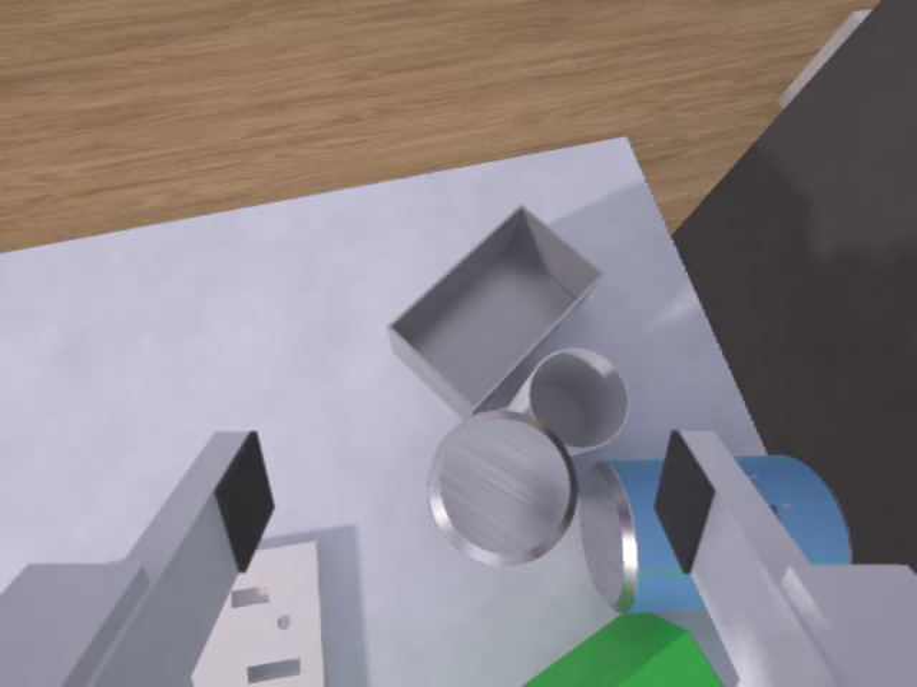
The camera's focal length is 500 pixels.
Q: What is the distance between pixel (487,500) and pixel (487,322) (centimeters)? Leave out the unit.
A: 17.6
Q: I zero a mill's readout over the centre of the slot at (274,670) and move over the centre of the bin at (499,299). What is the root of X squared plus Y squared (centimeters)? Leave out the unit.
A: 22.6
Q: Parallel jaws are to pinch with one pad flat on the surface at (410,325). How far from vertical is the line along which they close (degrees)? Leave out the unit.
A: 89
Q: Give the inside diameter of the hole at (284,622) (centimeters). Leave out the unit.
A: 0.7
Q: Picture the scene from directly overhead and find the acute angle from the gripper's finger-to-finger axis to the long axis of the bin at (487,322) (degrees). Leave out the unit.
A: 46
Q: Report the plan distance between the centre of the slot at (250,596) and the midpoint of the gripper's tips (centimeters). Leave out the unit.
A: 11.5
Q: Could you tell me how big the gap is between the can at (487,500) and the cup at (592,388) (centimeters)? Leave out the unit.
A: 1.2
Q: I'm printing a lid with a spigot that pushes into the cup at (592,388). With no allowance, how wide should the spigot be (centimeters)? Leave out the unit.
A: 4.9
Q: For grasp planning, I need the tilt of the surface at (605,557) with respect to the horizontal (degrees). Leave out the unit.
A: 90
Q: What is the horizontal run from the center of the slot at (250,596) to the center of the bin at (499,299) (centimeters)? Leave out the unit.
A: 20.8
